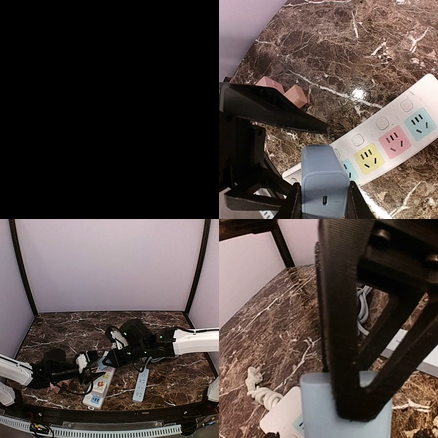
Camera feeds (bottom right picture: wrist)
Prompt: Next: the spot at 240,310 or the spot at 275,246, which is closer to the camera?
Response: It's the spot at 240,310.

Prompt: Estimate the camera's range to the spot at 307,344. Answer in inches.
Response: I'd say 15.3 inches.

Prompt: Work out how far the spot at 292,436 is from the camera's viewpoint. Answer in inches.
Response: Roughly 8.5 inches.

Prompt: Guess how far the spot at 316,410 is from the lens. Answer in inches.
Response: Somewhere near 3.2 inches.

Prompt: Could you estimate how far the spot at 345,403 is from the camera, in inches?
Response: I'd estimate 2.9 inches.

Prompt: The spot at 285,314 is how far from the camera, in inches?
Response: Estimated at 19.9 inches.

Prompt: Can you estimate how far the spot at 345,403 is from the spot at 292,436, in inches?
Response: My estimate is 7.1 inches.

